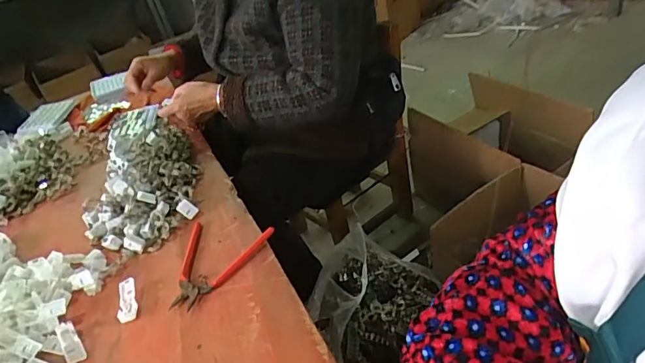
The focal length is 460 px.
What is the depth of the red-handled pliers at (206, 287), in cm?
57.8
